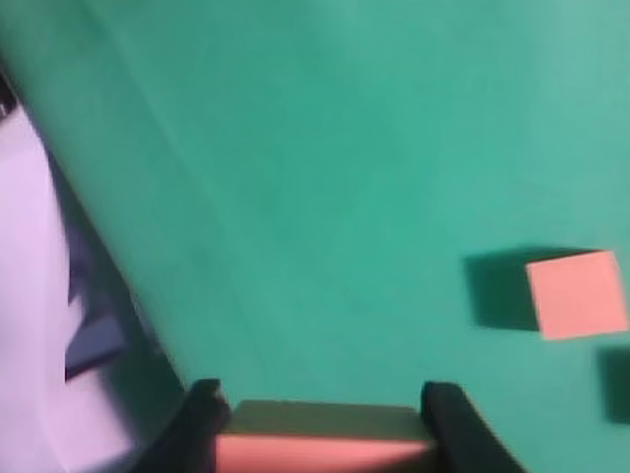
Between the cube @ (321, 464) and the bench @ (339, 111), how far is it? about 10.5 in
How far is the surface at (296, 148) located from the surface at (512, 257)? about 4.5 in
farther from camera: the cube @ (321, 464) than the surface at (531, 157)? nope
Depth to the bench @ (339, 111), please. about 13.8 in
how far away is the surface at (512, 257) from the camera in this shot about 12.5 in
